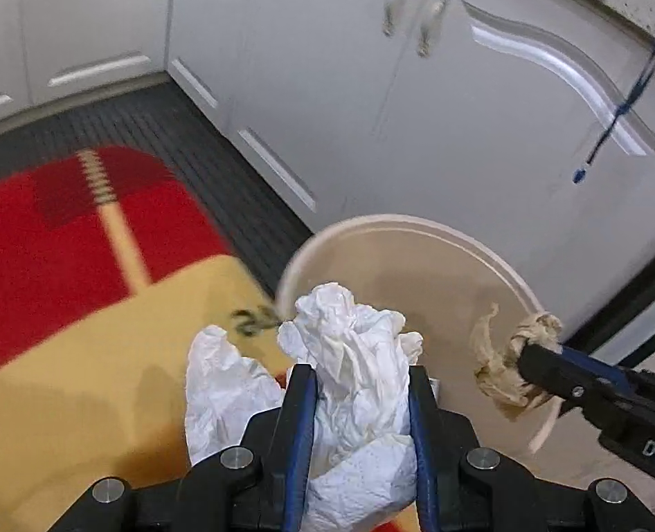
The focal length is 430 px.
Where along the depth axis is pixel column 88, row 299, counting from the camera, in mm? Its depth is about 215 millimetres.
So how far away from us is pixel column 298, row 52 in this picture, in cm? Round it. Around 74 centimetres.
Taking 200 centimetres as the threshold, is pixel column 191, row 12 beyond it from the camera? Nope.
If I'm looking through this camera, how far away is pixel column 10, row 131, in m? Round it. I'd estimate 1.00 metres.
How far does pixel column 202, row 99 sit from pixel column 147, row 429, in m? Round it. ~1.10 metres
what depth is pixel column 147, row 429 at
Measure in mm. The depth is 181 millimetres.
